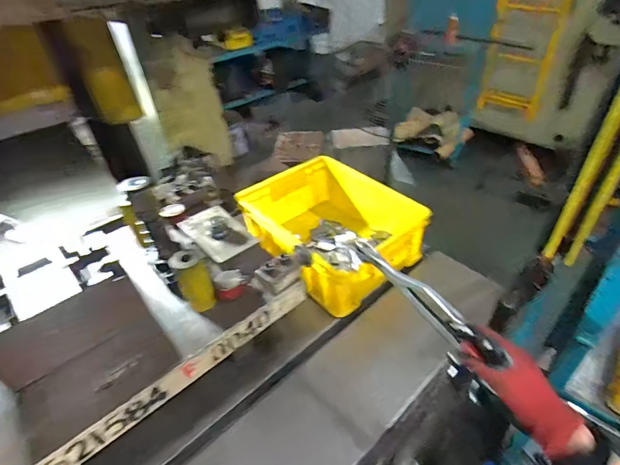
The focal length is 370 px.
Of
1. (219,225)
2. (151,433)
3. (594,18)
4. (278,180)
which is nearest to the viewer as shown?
(151,433)

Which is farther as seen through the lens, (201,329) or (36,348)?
(201,329)

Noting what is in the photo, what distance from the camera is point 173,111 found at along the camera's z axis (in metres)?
0.914

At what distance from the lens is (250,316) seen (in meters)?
0.567

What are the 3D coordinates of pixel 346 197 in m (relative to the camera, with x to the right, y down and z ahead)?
(0.098, -0.091, 0.950)

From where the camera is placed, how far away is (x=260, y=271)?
57.7 centimetres

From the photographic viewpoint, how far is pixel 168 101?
901 millimetres

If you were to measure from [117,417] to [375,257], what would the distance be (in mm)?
380

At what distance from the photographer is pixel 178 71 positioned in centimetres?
89.4

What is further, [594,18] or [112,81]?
[594,18]

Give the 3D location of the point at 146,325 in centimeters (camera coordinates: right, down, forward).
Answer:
(-24.2, 13.9, 57.4)

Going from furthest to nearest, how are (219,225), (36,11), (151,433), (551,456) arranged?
1. (219,225)
2. (151,433)
3. (551,456)
4. (36,11)

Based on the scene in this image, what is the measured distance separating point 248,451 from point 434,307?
35.3 cm

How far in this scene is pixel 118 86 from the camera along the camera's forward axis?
14.67 inches

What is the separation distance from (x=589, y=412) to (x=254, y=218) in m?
0.841

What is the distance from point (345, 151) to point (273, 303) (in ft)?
5.775

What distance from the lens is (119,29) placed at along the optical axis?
2.634 ft

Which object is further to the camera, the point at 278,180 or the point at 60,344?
the point at 278,180

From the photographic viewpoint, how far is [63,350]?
492 mm

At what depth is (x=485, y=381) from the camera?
383 mm

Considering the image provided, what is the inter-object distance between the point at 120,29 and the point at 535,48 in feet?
7.725

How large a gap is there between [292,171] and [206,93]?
1.023ft

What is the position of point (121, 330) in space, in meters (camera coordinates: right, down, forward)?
(-0.266, 0.139, 0.548)
